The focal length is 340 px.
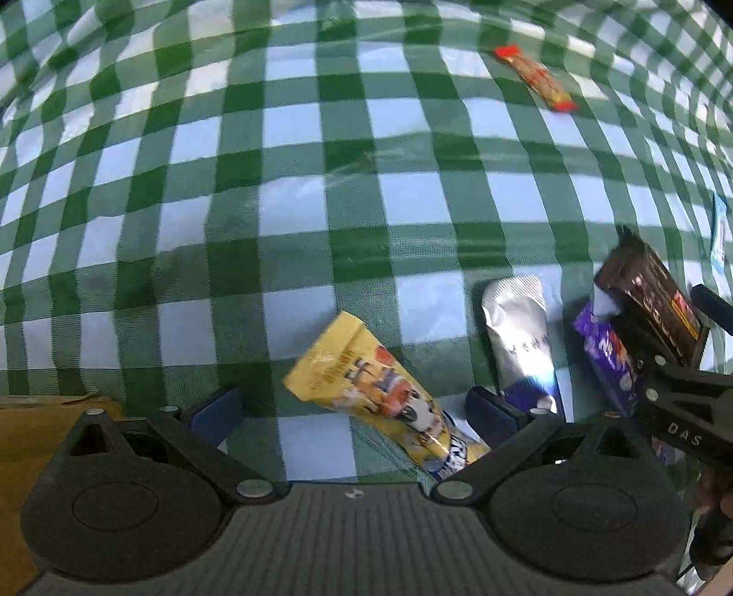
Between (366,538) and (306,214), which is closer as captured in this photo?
(366,538)

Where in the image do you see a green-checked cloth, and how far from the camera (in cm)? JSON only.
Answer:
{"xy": [320, 183], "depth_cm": 16.2}

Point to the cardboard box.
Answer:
(46, 412)

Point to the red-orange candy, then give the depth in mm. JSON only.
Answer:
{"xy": [536, 78], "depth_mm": 182}

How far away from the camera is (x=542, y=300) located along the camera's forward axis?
154 millimetres

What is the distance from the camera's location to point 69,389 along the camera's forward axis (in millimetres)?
138

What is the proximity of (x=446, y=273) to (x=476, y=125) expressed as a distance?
3.86 inches

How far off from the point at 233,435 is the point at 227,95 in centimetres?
19.4

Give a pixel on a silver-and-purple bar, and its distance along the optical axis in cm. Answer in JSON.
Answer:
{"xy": [522, 339], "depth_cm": 14.7}

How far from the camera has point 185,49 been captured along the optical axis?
165mm

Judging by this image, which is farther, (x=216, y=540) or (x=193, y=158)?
(x=193, y=158)

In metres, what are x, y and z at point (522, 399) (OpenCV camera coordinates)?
(0.077, 0.043, 0.140)

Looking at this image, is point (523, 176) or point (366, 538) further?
point (523, 176)

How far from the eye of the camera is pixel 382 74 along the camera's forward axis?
0.178m

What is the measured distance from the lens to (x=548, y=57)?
0.614 feet

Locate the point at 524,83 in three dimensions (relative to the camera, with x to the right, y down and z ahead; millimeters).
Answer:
(120, -160, 184)

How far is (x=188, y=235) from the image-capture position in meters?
0.155

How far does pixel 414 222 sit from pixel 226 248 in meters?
0.092

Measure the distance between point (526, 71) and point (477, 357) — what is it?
0.210 metres

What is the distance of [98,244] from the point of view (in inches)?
6.01

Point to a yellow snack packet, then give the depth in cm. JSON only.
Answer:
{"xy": [380, 389], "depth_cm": 12.3}

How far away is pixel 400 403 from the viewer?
0.402 ft

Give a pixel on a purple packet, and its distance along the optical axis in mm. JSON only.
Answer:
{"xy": [609, 357], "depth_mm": 138}
